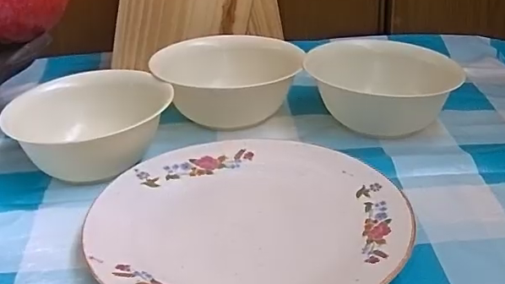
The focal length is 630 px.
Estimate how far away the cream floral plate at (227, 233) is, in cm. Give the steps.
Actual span ~ 17.1 cm
Opposite edges: (83, 235), (414, 235)
Span in the image = 414 - 83 = 331 px
Distance = focal length * actual span / span in the image = 630 * 17.1 / 331 = 32.5 cm
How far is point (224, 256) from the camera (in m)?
0.322
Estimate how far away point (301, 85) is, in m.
0.508
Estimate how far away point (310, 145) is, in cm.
39.3
